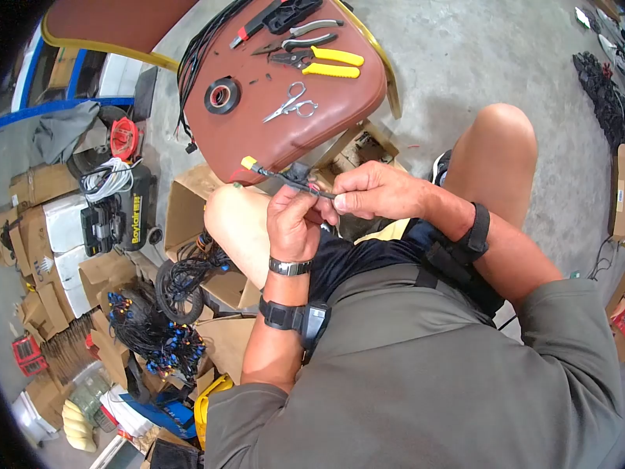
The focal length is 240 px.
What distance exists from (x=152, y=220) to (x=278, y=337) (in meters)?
1.352

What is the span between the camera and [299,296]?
0.334 metres

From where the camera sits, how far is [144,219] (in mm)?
1123

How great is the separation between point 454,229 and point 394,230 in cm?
29.6

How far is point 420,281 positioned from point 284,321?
0.666ft

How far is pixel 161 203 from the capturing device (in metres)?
1.191

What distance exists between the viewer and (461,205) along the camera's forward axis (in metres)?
0.251

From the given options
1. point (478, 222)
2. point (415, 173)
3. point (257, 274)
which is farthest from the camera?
point (415, 173)

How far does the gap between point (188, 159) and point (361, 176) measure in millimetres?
1040

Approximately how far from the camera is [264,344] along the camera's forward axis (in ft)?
1.050

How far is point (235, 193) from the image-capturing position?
1.302 feet

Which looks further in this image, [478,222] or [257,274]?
[257,274]

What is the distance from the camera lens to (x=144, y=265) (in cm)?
138.3

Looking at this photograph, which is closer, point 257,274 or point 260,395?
point 260,395

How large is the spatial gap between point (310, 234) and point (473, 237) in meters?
0.216

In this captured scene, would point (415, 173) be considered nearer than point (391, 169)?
No

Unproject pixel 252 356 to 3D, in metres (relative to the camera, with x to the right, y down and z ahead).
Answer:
(-0.093, 0.182, 0.321)

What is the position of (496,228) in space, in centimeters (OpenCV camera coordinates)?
(22.9, -0.9, 23.5)

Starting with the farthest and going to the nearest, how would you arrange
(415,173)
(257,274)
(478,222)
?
(415,173) > (257,274) > (478,222)

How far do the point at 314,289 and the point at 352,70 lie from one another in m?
0.369

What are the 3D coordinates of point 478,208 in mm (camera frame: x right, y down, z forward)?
(206, -34, 246)

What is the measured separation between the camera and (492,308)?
313 mm

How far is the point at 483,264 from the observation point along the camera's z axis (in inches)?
9.87
